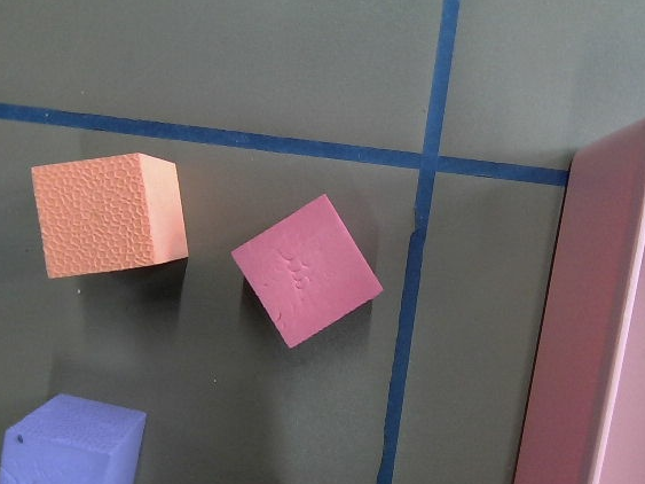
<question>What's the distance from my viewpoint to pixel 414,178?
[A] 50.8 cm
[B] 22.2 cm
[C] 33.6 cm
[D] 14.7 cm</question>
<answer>[C]</answer>
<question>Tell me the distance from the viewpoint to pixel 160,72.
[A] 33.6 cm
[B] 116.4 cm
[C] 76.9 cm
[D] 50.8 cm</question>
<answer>[A]</answer>
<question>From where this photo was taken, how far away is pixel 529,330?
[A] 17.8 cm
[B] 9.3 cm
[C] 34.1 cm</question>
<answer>[C]</answer>
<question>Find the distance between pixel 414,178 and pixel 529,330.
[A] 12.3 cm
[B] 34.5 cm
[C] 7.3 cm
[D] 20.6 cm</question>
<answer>[A]</answer>
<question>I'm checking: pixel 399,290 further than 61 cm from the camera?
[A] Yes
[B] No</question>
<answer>[B]</answer>
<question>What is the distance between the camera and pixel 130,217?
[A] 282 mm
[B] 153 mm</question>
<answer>[A]</answer>
